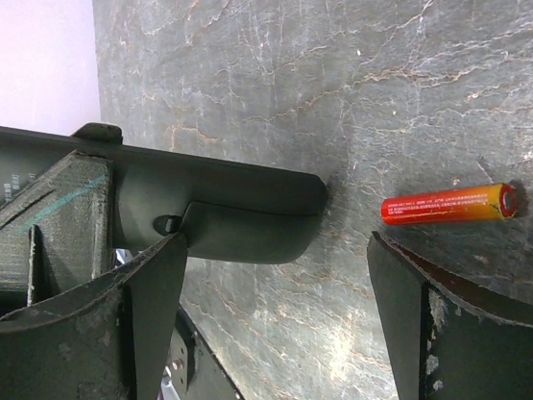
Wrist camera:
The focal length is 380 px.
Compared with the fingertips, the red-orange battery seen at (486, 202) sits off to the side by 2.4 inches to the right.
